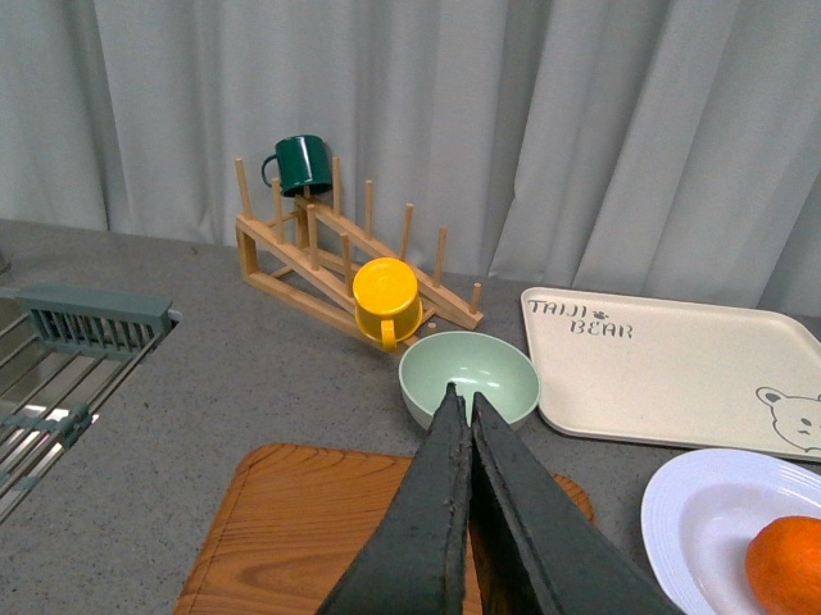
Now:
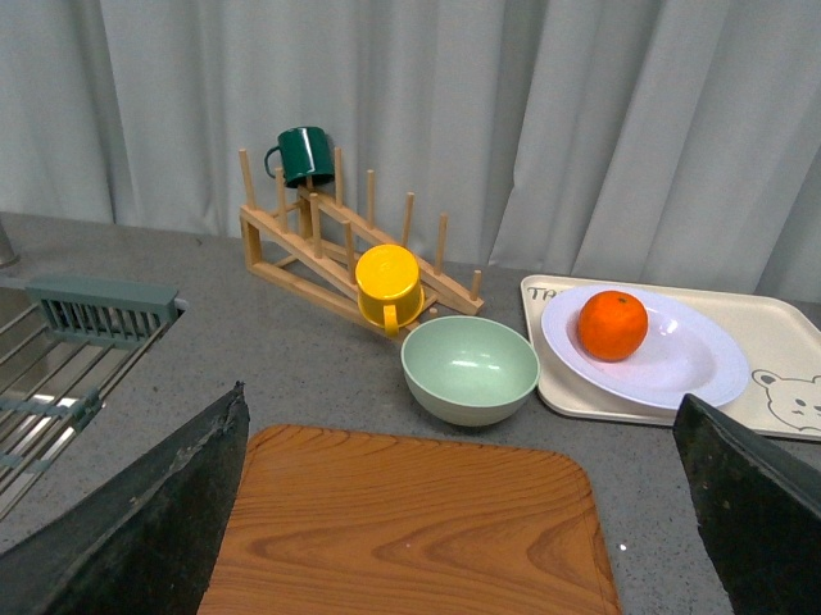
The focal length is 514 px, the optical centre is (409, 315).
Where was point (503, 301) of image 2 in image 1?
[503, 314]
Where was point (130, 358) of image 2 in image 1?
[122, 370]
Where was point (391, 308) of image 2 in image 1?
[389, 323]
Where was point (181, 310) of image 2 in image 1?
[175, 322]
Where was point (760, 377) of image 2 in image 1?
[764, 395]
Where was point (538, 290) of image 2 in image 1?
[538, 302]
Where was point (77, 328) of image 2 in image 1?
[69, 339]
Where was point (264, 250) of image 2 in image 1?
[261, 260]
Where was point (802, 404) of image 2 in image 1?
[807, 423]
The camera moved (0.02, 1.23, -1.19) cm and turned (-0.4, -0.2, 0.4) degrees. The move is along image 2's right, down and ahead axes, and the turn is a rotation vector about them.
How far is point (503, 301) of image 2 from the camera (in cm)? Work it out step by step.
Match in image 1: (503, 314)
Lens distortion: small
Without the rotation = (503, 314) rotated by (0.4, 0.2, -0.4) degrees = (505, 310)
Disparity in y = 310 - 301 = 9 px, too small to triangulate
Depth ~ 69.8 cm
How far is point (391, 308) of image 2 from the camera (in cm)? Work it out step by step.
Match in image 1: (389, 323)
Lens distortion: small
Without the rotation = (389, 323) rotated by (0.4, 0.2, -0.4) degrees = (391, 320)
Disparity in y = 320 - 308 = 12 px
Pixels from centre = 320 - 315 = 5 px
Depth = (focal length * move down - pixels from centre * move ahead) / disparity = (514 * 1.23 - 5 * (-1.19)) / 12 = (632.22 - (-5.95)) / 12 = 638.17 / 12 = 53.2 cm
